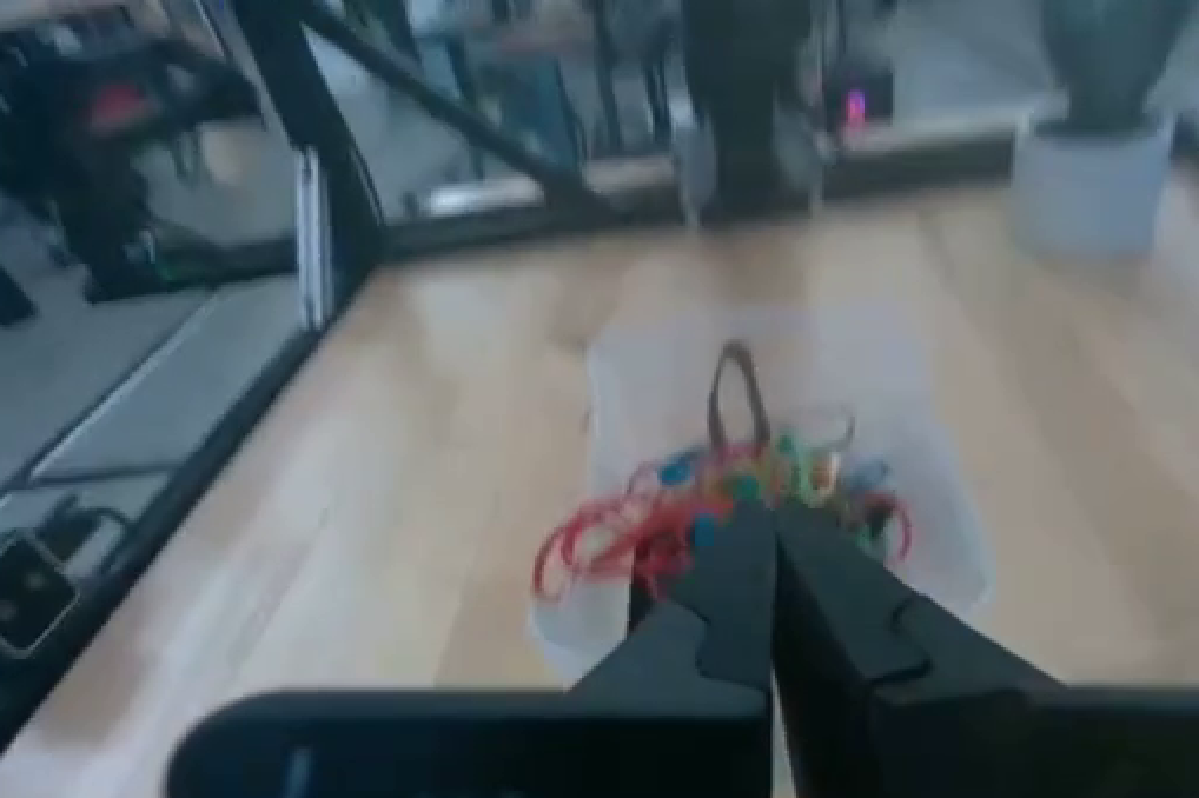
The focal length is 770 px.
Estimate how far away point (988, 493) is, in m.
0.358
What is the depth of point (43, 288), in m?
0.653
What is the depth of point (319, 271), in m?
0.638
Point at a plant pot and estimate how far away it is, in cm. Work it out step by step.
Location: (1089, 177)
Edges: (1091, 137), (1091, 257)
Span in pixels = 257 − 137 = 120 px
Real span ≈ 8.0 cm
Depth = focal length × real span / span in pixels = 770 × 8.0 / 120 = 51.3 cm
